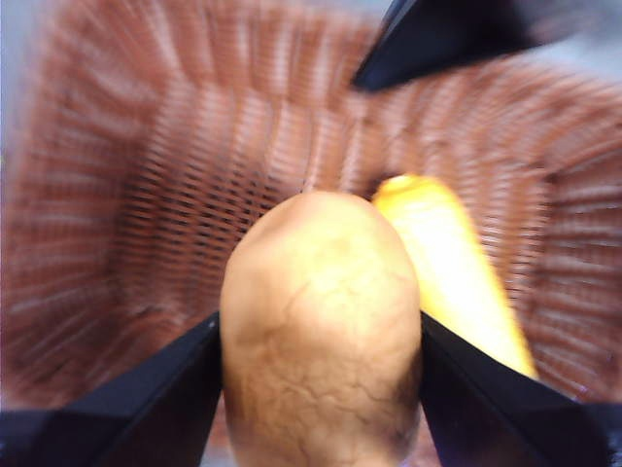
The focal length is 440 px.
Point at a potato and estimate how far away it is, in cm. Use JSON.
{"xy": [321, 341], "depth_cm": 9.1}
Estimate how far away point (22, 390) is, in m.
0.177
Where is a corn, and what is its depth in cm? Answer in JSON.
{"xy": [453, 272], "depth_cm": 23.5}
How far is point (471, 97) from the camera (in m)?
0.213
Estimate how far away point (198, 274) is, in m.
0.231
